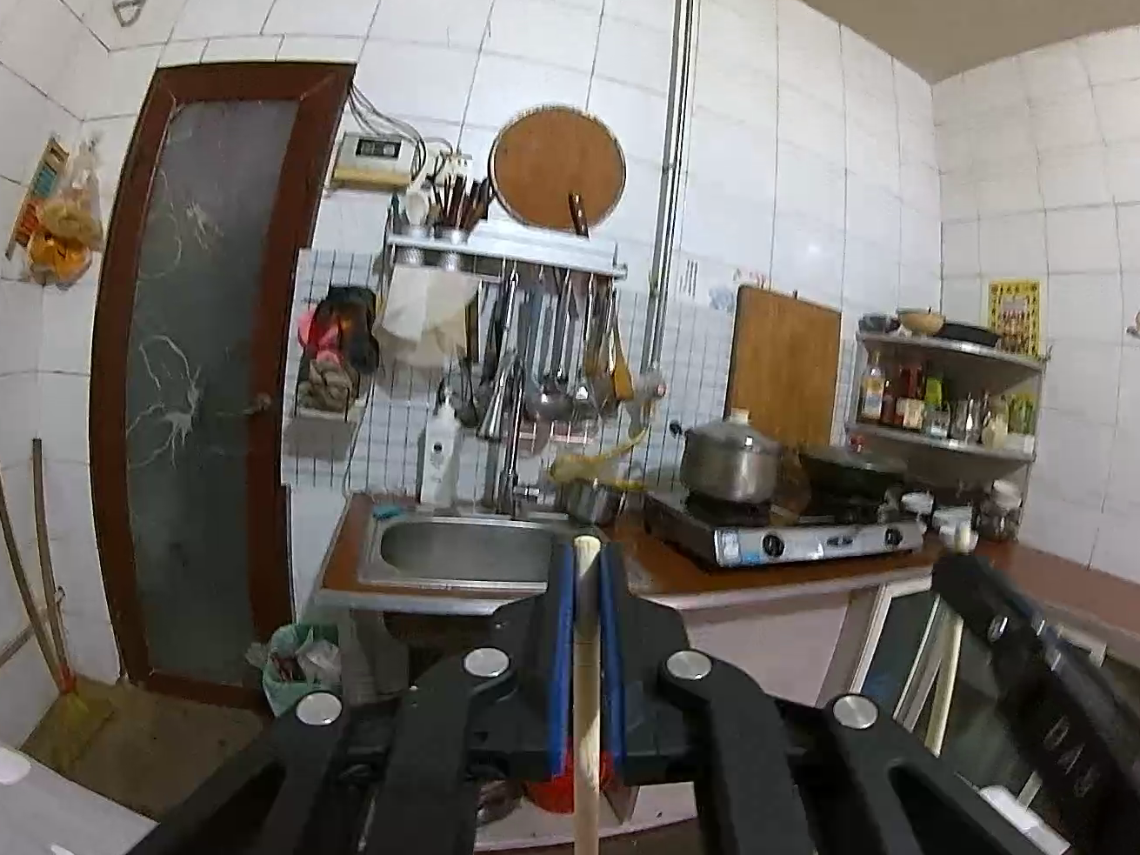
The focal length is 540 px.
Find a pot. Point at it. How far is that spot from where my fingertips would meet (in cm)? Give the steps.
Where the fingertips would meet: at (583, 569), depth ≈ 13.1 cm
Pot: at (727, 460), depth ≈ 115.5 cm
Forward = object depth - fingertip depth = 115.5 - 13.1 = 102.4 cm
Right of the fingertips ≈ 31.4 cm
Down from the fingertips ≈ 3.3 cm
Distance = √(forward² + right² + down²) = √(102.4² + 31.4² + 3.3²) = 107.2 cm
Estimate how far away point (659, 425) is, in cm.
148.2
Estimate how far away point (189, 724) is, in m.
1.066
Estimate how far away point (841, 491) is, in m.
1.302
